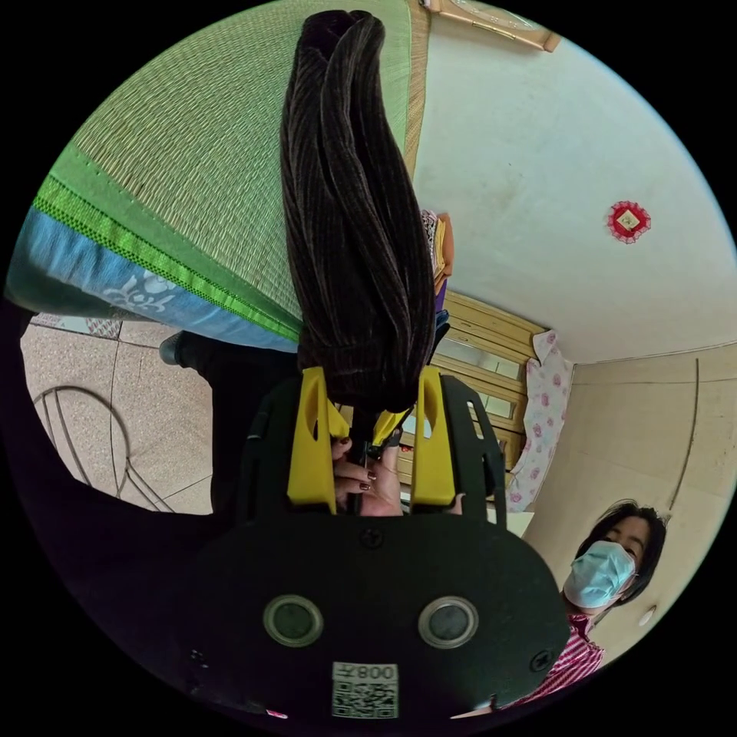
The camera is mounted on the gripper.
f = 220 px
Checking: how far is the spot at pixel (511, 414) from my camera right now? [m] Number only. 1.736
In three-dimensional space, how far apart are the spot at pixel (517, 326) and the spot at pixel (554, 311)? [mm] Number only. 388
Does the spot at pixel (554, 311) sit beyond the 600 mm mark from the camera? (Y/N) Y
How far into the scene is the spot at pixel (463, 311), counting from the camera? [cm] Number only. 174.6
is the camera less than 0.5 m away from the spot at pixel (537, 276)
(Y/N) N
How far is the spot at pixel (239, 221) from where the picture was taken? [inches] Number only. 5.3
